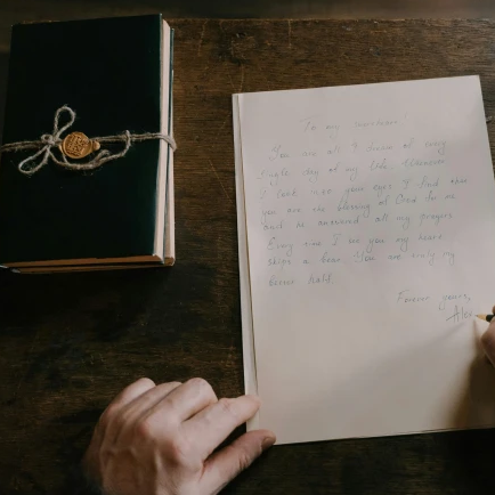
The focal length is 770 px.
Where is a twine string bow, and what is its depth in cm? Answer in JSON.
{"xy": [57, 154], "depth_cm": 63.4}
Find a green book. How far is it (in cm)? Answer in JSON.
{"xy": [99, 106], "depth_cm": 64.4}
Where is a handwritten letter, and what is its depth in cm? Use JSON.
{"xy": [367, 258], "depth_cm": 65.8}
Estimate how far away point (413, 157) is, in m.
0.681
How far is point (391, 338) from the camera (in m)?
0.644
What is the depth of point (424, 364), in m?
0.640
